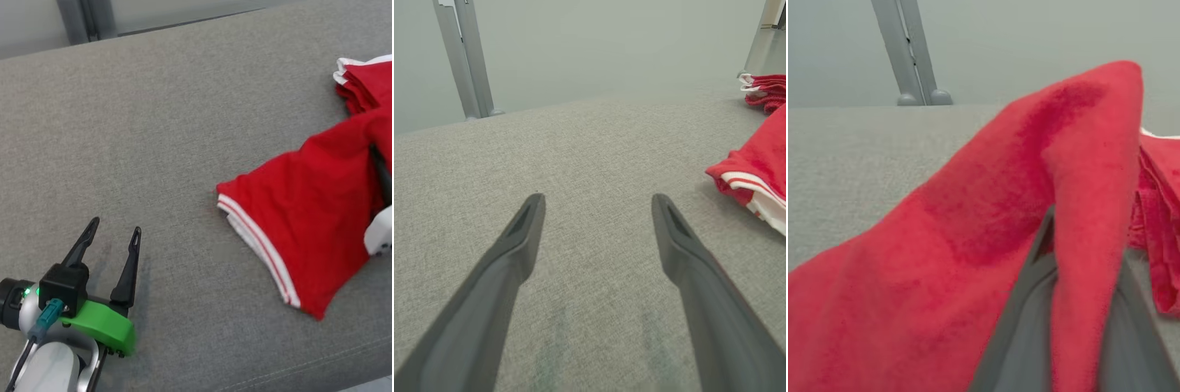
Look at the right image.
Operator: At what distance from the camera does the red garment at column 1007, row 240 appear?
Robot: around 11.8 centimeters
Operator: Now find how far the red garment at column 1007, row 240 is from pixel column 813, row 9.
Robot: around 70.3 centimeters
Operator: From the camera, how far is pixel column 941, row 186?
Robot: around 13.1 centimeters
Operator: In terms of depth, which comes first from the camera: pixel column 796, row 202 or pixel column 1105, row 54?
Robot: pixel column 796, row 202
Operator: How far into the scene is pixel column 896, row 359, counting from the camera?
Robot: around 12.2 centimeters
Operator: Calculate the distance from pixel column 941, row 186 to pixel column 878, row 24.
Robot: around 63.6 centimeters
